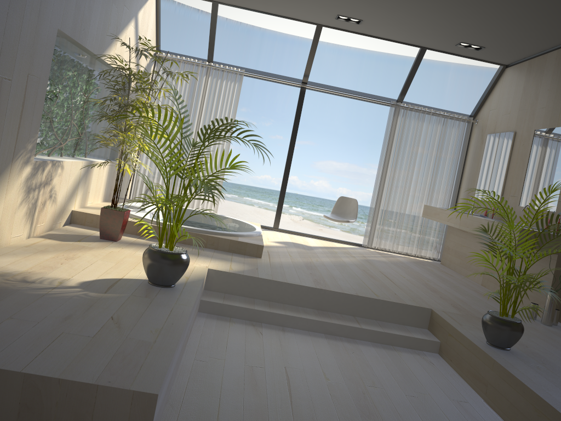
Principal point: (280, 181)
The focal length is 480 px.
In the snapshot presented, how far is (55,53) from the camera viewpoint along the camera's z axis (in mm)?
3637

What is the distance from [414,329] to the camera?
152 inches

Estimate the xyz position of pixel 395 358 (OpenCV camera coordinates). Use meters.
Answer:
(0.80, 1.23, 3.39)

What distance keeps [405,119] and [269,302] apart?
393 centimetres

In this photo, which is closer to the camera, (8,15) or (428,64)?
(8,15)

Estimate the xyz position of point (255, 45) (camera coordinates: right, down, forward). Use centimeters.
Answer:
(-86, -469, 1679)

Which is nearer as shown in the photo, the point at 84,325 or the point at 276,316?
the point at 84,325

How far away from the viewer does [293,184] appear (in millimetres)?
17135

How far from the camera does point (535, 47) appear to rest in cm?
543

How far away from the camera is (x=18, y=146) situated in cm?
325

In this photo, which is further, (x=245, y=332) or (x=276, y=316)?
(x=276, y=316)

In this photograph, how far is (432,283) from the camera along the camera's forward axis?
16.8ft

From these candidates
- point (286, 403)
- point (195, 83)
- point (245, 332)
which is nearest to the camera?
point (286, 403)

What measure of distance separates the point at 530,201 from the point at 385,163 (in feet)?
6.77

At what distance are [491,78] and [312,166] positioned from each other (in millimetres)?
6627

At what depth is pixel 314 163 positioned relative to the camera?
17119 mm

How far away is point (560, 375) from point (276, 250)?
2970 mm

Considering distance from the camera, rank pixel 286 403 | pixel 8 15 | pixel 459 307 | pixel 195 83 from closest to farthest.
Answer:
1. pixel 286 403
2. pixel 8 15
3. pixel 459 307
4. pixel 195 83

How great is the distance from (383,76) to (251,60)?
4622 mm

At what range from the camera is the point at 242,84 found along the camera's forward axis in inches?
661

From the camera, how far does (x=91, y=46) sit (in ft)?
13.8

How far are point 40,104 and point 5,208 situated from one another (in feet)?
2.50

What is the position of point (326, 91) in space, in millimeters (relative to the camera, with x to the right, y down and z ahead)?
(638, -1240, 6680)
